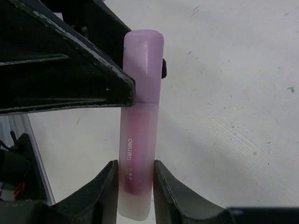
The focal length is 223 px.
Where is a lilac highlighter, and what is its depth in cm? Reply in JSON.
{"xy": [136, 143], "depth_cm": 13.0}
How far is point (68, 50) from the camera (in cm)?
9.8
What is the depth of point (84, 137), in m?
0.422
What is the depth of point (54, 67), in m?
0.103
